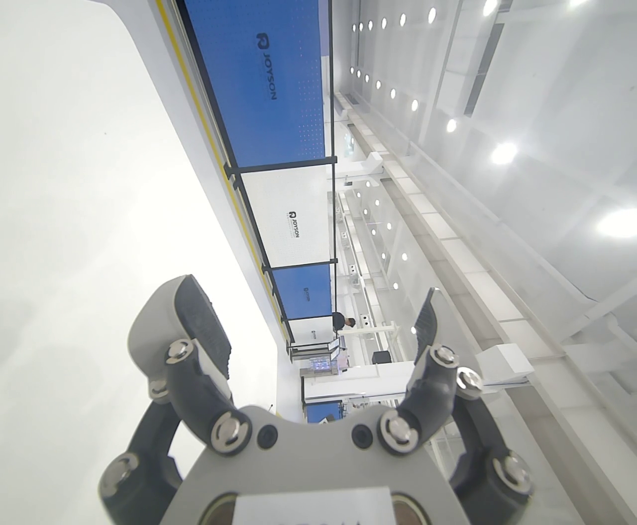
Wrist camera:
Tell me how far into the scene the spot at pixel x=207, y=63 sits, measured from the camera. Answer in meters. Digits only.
1.62
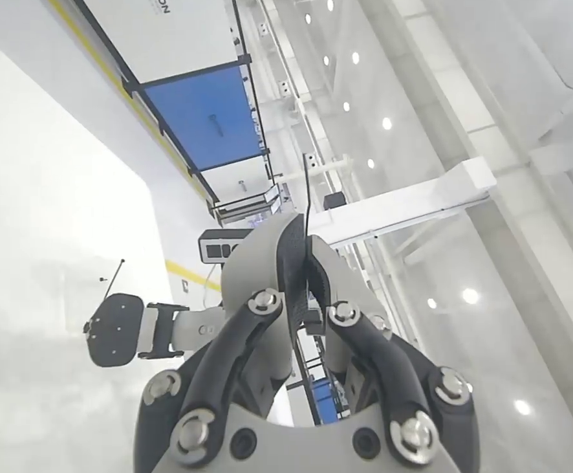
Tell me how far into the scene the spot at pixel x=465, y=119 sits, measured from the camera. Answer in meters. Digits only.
2.74
